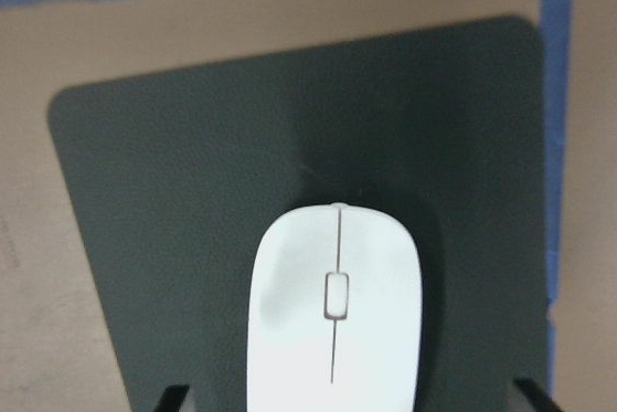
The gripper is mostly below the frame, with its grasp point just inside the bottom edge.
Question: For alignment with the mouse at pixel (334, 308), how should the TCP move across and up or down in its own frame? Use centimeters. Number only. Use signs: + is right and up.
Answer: [-0.3, 2.4]

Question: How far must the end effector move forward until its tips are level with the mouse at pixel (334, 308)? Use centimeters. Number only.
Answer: 1.0

